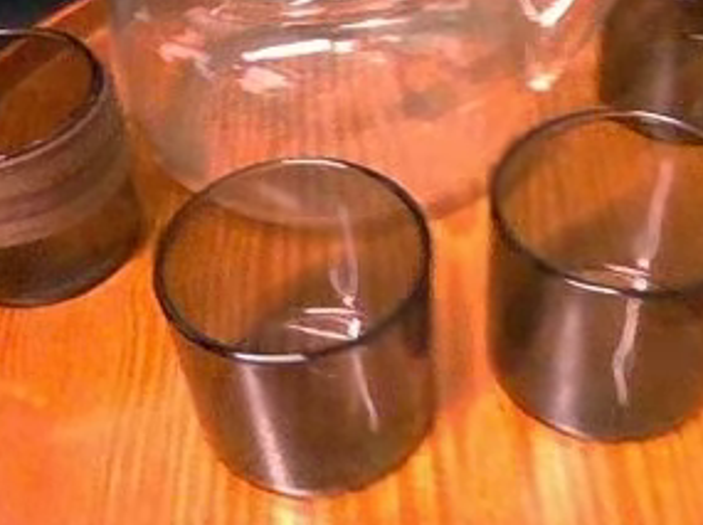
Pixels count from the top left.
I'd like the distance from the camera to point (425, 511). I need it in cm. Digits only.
24.2

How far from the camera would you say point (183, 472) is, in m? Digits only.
0.256

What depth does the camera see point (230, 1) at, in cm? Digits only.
27.6

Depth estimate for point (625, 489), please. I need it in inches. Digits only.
9.5

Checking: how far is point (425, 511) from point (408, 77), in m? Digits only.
0.122

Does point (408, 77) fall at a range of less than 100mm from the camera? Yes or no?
no

